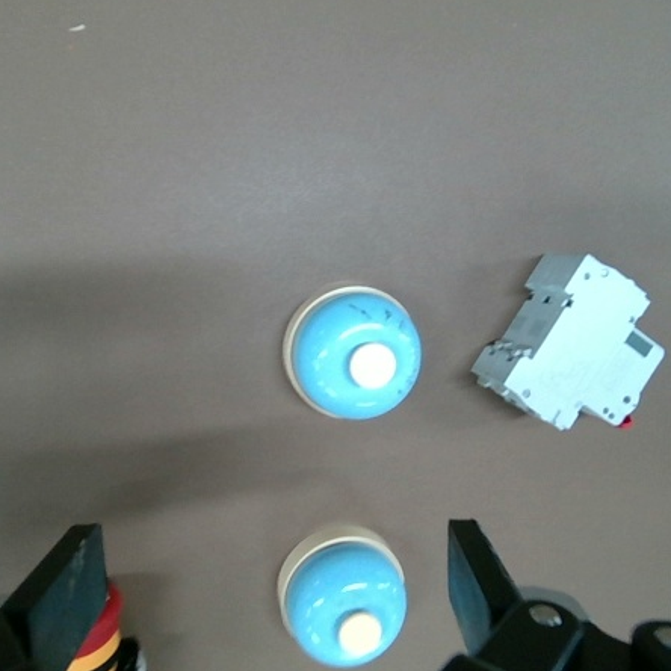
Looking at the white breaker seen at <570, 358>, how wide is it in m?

0.069

